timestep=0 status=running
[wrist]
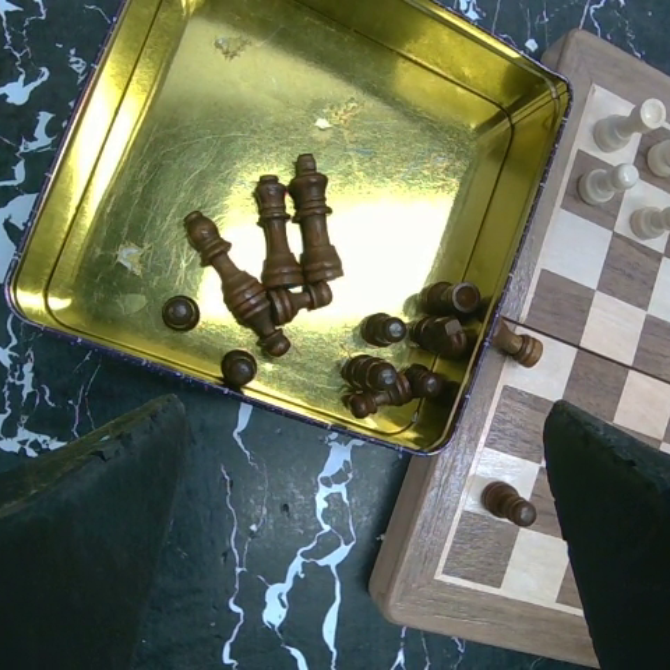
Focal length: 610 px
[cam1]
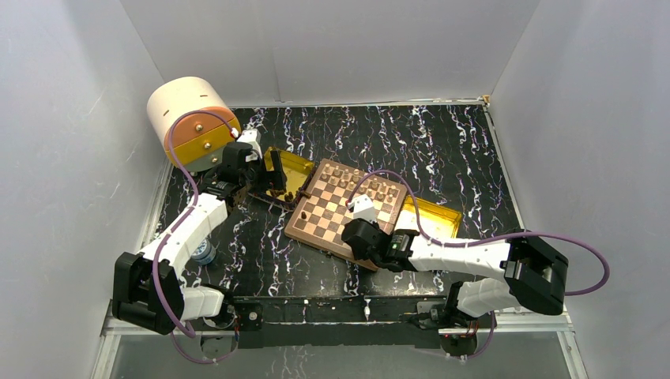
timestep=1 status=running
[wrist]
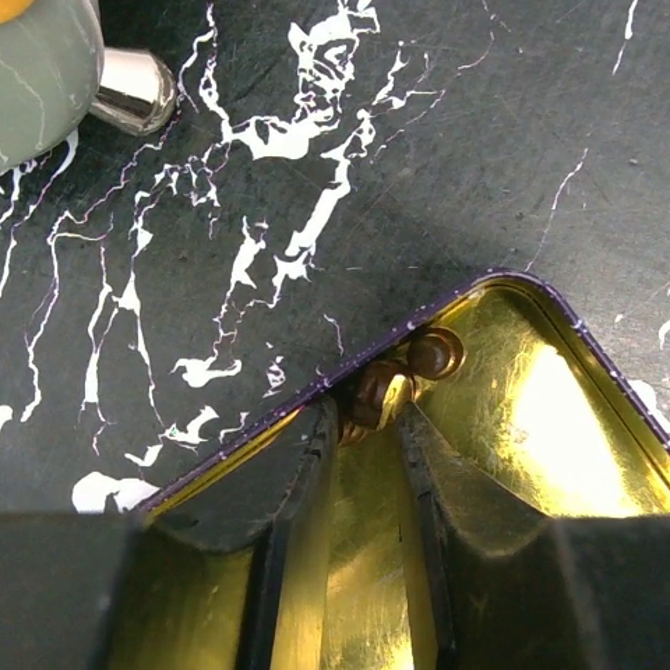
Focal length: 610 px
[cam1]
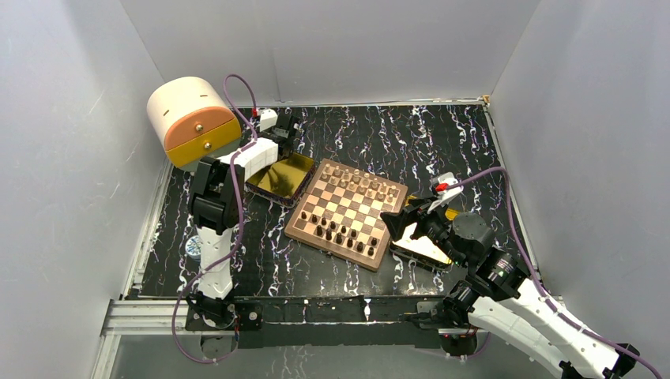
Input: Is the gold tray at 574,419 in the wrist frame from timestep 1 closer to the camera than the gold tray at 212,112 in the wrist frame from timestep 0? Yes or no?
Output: yes
